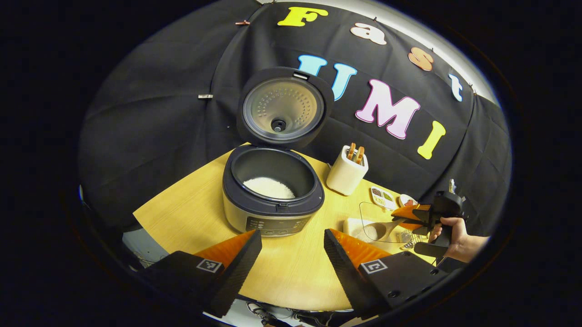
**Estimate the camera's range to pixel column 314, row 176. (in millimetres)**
356 mm

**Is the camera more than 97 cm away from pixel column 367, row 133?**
nope

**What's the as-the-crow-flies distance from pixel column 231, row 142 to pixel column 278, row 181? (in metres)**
0.630 m

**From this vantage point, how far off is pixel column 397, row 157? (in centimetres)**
71.2 cm

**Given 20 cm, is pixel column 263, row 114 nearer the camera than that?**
nope

